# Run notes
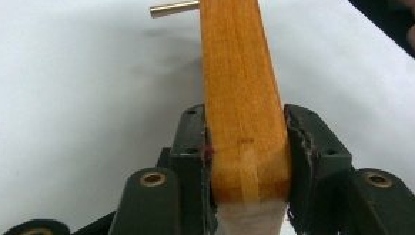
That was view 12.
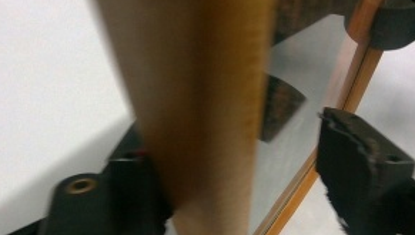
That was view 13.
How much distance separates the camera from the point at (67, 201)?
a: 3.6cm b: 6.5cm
b
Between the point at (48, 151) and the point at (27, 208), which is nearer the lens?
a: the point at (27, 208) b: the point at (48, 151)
a
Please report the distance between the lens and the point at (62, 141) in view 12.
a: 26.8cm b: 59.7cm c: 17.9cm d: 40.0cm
c
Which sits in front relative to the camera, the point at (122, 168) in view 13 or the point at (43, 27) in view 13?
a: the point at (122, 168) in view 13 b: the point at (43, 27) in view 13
a
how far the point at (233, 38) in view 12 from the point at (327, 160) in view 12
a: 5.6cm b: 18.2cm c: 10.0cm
a
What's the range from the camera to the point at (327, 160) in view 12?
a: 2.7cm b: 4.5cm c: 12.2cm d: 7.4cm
d
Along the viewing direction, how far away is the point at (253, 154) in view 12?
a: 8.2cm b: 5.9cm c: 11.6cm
a
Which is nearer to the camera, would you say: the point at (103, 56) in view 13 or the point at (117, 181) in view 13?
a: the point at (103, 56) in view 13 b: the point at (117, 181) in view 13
b
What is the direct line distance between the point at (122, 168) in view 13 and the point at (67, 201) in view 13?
1.3cm
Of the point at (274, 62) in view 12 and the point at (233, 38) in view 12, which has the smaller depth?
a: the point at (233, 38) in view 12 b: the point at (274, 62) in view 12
a
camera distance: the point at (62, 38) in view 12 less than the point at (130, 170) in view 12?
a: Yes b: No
b
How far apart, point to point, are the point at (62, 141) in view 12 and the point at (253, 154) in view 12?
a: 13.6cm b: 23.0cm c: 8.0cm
a
